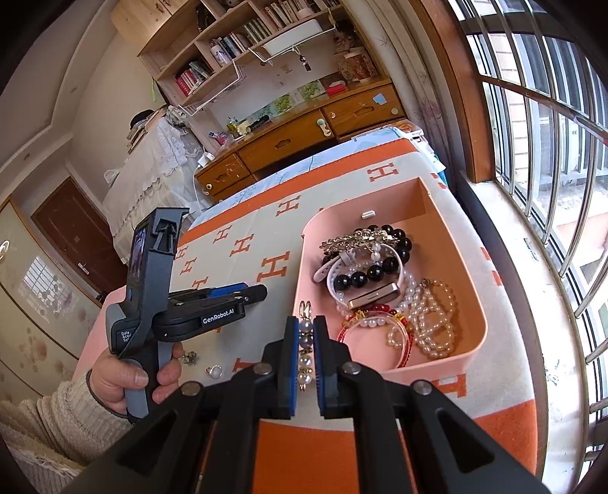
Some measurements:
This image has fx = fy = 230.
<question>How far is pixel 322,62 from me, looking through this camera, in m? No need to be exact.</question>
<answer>around 1.03 m</answer>
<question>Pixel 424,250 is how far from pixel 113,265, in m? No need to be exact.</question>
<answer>around 3.69 m</answer>
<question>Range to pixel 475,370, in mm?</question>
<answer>around 114 mm</answer>
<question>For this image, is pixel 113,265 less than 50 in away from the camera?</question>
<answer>no</answer>
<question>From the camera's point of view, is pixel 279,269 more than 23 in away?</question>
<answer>no</answer>
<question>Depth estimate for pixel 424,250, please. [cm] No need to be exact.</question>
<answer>around 20 cm</answer>
